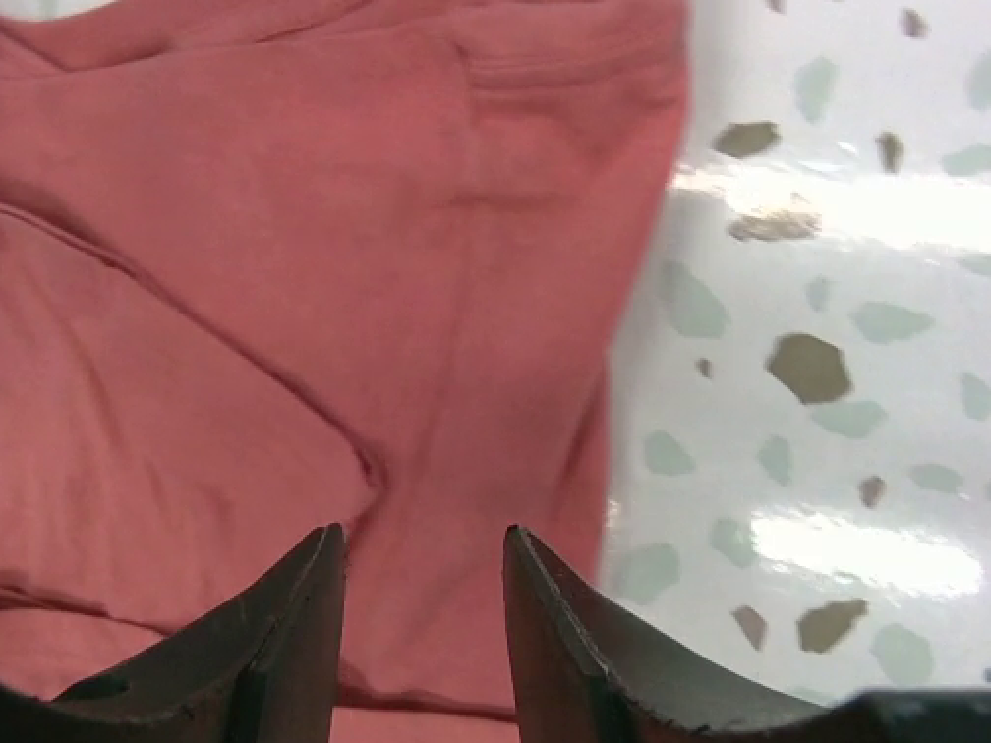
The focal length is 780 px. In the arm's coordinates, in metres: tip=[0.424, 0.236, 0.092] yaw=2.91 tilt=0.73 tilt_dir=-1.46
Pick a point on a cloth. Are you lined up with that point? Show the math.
Cloth: pixel (270, 248)
Spot straight below the gripper: (490, 474)
Offset right in the picture ≈ -0.063 m
Offset up in the picture ≈ 0.060 m
Picture right, in the arm's axes = (cos(yaw), sin(yaw)) = (cos(2.91), sin(2.91)) = (-0.973, 0.230)
Picture up, in the arm's axes = (-sin(yaw), cos(yaw)) = (-0.230, -0.973)
Move = offset right × picture right + offset up × picture up = -0.063 × (-0.973, 0.230) + 0.060 × (-0.230, -0.973) = (0.047, -0.073) m
Target = tip + move = (0.424, 0.236) + (0.047, -0.073) = (0.471, 0.163) m
Length of the move = √(0.047² + (-0.073)²) = 0.087 m
Lined up (within 0.02 m)? 0.087 ≥ 0.02, so no
